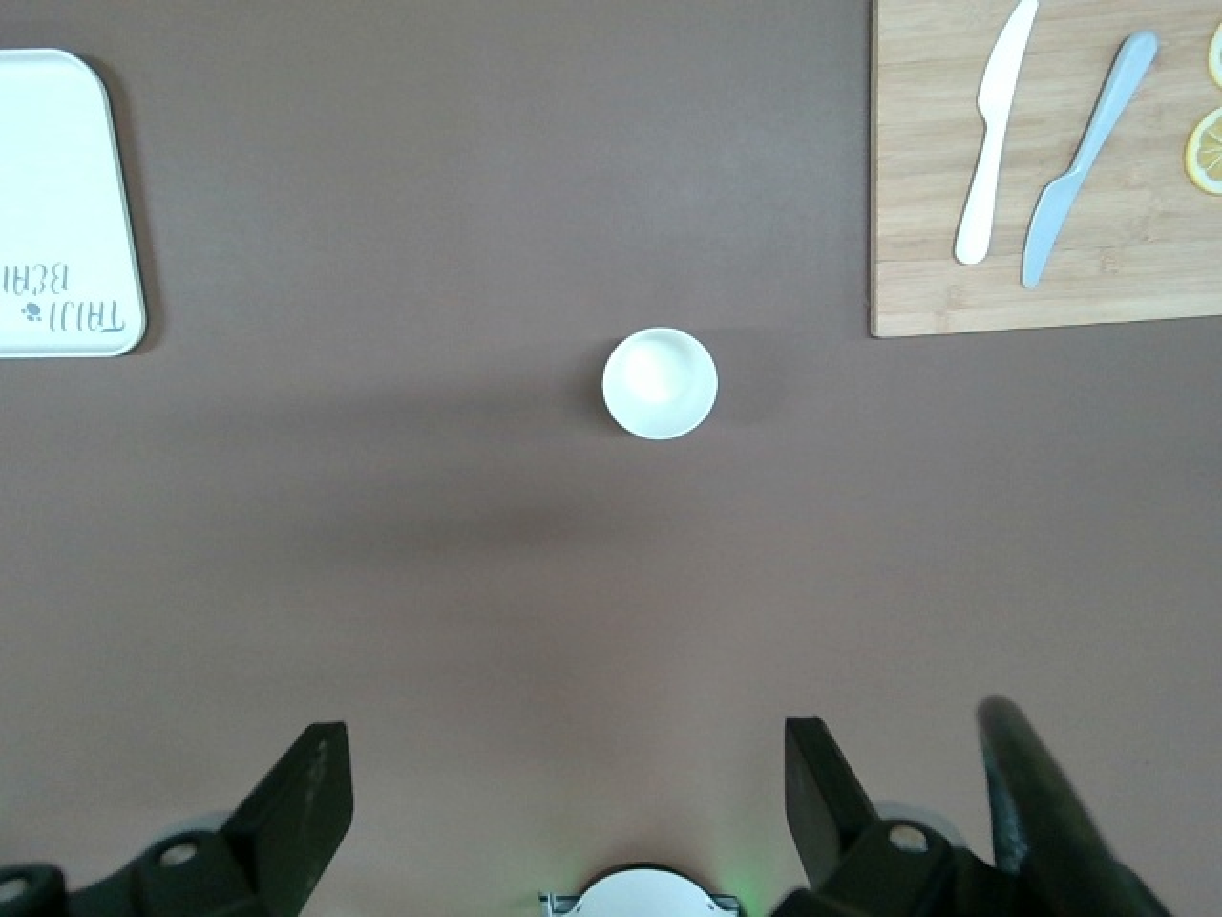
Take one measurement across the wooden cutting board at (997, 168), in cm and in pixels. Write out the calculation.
Actual size ≈ 21.6 cm
Edges: (873, 168), (1182, 168)
Size in pixels = 1182 - 873 = 309 px
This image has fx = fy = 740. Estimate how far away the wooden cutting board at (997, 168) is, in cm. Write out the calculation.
Distance = focal length · actual size / size in pixels = 740 · 21.6 / 309 = 51.7 cm
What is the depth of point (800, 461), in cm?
59.0
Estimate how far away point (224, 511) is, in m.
0.62
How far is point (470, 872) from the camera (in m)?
0.70
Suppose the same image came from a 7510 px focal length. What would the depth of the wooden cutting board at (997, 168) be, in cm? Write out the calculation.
Distance = focal length · actual size / size in pixels = 7510 · 21.6 / 309 = 525.0 cm
